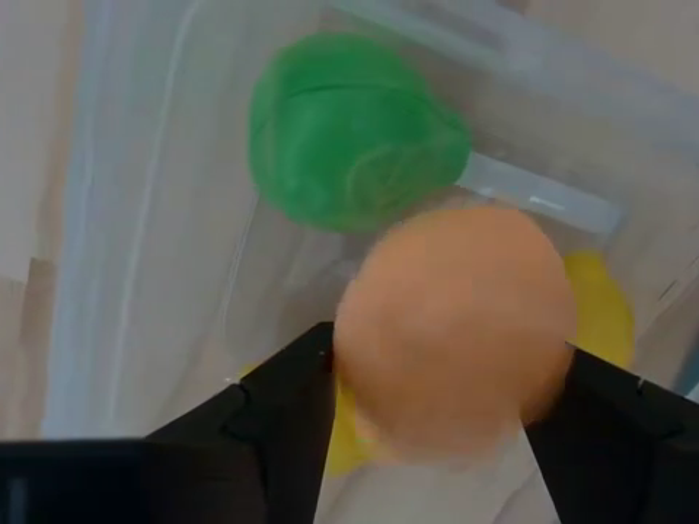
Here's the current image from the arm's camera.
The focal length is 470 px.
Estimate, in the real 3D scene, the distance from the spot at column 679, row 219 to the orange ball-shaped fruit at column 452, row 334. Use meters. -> 0.130 meters
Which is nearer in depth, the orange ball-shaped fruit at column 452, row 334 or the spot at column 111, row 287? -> The orange ball-shaped fruit at column 452, row 334 is nearer.
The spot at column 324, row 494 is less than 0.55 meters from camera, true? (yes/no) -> yes
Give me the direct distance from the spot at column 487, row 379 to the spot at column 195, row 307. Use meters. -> 0.133 meters or so.
